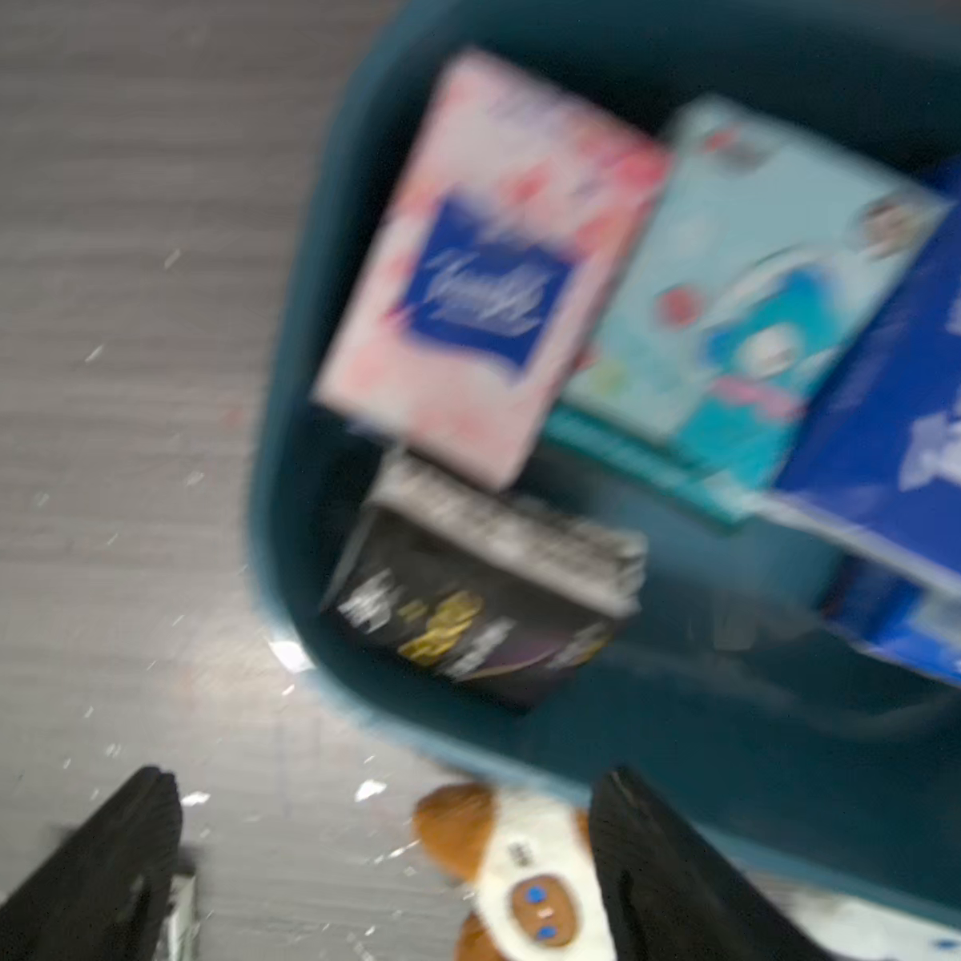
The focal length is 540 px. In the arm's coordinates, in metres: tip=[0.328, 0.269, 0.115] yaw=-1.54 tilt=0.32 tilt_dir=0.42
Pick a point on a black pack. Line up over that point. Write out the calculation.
Black pack: at (469, 615)
Spot straight below the gripper: (425, 667)
Error right in the image ~ 0.010 m
Error up in the image ~ 0.016 m
Image right, in the arm's axes = (cos(yaw), sin(yaw)) = (cos(-1.54), sin(-1.54)) = (0.031, -1.000)
Image up, in the arm's axes = (-sin(yaw), cos(yaw)) = (1.000, 0.031)
Move = error right * image right + error up * image up = 0.010 * (0.031, -1.000) + 0.016 * (1.000, 0.031) = (0.016, -0.010) m
Goal = tip + move = (0.328, 0.269) + (0.016, -0.010) = (0.344, 0.259) m
Length of the move = sqrt(0.016**2 + (-0.010)**2) = 0.019 m
Already lined up (within 0.02 m)? 0.019 < 0.02, so yes
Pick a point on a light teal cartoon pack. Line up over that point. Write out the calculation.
Light teal cartoon pack: at (735, 292)
Spot straight below the gripper: (425, 667)
Error right in the image ~ 0.064 m
Error up in the image ~ 0.084 m
Image right, in the arm's axes = (cos(yaw), sin(yaw)) = (cos(-1.54), sin(-1.54)) = (0.031, -1.000)
Image up, in the arm's axes = (-sin(yaw), cos(yaw)) = (1.000, 0.031)
Move = error right * image right + error up * image up = 0.064 * (0.031, -1.000) + 0.084 * (1.000, 0.031) = (0.086, -0.061) m
Goal = tip + move = (0.328, 0.269) + (0.086, -0.061) = (0.414, 0.208) m
Length of the move = sqrt(0.086**2 + (-0.061)**2) = 0.105 m
Already lined up (within 0.02 m)? 0.105 >= 0.02, so no
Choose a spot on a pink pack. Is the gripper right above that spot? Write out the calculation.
Pink pack: at (486, 275)
Spot straight below the gripper: (425, 667)
Error right in the image ~ 0.012 m
Error up in the image ~ 0.088 m
Image right, in the arm's axes = (cos(yaw), sin(yaw)) = (cos(-1.54), sin(-1.54)) = (0.031, -1.000)
Image up, in the arm's axes = (-sin(yaw), cos(yaw)) = (1.000, 0.031)
Move = error right * image right + error up * image up = 0.012 * (0.031, -1.000) + 0.088 * (1.000, 0.031) = (0.088, -0.009) m
Goal = tip + move = (0.328, 0.269) + (0.088, -0.009) = (0.416, 0.260) m
Length of the move = sqrt(0.088**2 + (-0.009)**2) = 0.088 m
Lined up (within 0.02 m)? 0.088 >= 0.02, so no
